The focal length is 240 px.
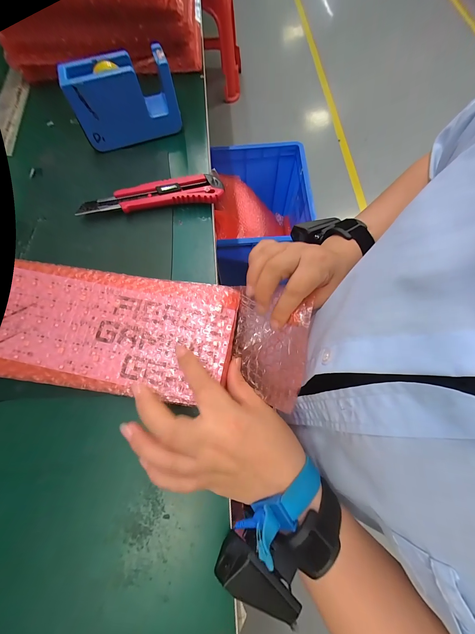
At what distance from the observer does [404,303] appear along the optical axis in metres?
0.148

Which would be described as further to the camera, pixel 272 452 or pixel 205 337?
pixel 205 337

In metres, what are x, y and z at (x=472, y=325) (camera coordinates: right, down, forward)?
(0.125, 0.005, 0.128)

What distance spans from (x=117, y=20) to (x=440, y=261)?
492 mm

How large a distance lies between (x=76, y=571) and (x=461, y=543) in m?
0.280

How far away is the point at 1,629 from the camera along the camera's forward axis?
0.186 metres

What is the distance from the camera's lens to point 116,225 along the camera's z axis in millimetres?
296

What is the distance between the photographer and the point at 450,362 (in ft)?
0.426

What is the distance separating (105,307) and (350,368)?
23.3 centimetres

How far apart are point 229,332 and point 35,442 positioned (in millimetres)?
220

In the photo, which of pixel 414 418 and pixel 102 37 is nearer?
pixel 414 418

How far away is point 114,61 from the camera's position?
0.277m

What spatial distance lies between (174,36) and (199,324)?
42.9cm

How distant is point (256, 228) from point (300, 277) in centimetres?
77.0

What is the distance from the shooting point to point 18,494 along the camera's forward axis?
222 mm

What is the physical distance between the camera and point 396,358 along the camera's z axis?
0.475ft

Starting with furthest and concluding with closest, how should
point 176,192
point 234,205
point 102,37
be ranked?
1. point 234,205
2. point 102,37
3. point 176,192

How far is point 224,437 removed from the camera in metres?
0.179

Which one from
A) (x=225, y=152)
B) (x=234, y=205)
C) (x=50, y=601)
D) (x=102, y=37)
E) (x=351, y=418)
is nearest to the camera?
(x=351, y=418)

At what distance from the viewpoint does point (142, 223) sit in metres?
0.297

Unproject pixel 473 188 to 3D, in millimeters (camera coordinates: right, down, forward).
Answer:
(138, -75, 140)

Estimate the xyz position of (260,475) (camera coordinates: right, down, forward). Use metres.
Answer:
(0.017, 0.121, 0.182)

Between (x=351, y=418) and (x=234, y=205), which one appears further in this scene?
(x=234, y=205)
